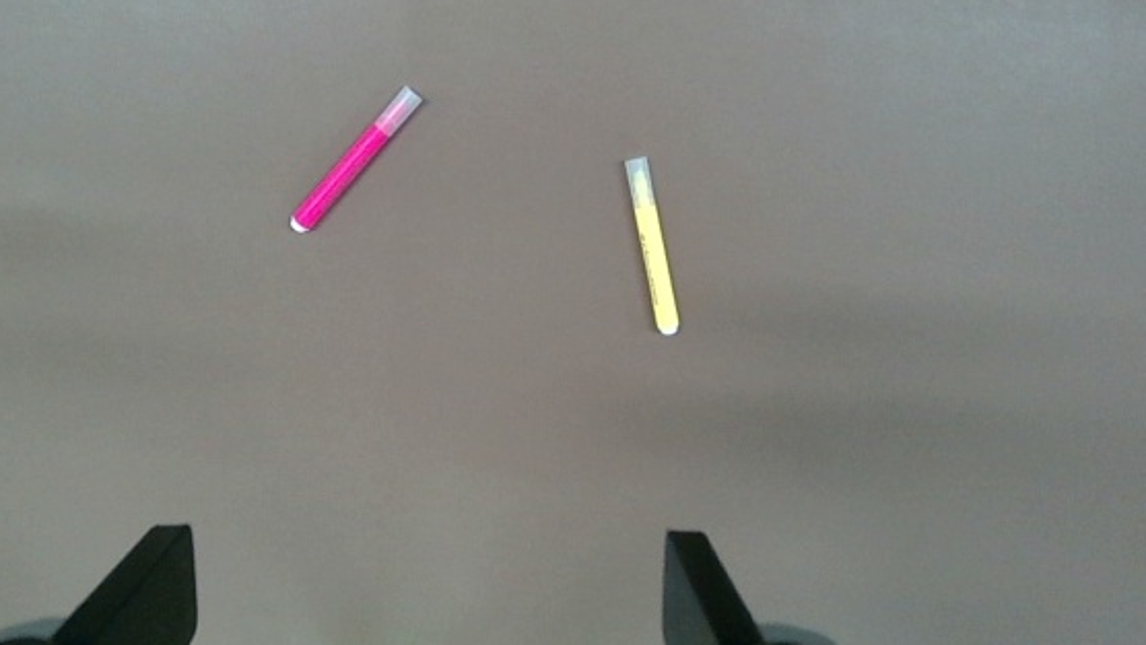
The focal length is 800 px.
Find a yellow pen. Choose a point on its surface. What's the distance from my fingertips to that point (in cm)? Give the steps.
Where the fingertips would meet: at (439, 549), depth ≈ 16.4 cm
Yellow pen: at (654, 244), depth ≈ 57.8 cm
Ahead = object depth - fingertip depth = 57.8 - 16.4 = 41.4 cm
Right of the fingertips ≈ 12.8 cm
Down from the fingertips ≈ -7.0 cm
Distance = sqrt(ahead^2 + right^2 + down^2) = sqrt(41.4^2 + 12.8^2 + (-7.0)^2) = 43.9 cm
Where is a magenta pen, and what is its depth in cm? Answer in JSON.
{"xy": [353, 159], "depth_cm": 57.4}
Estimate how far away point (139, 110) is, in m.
0.58
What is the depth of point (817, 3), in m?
0.54
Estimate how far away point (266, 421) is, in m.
0.63
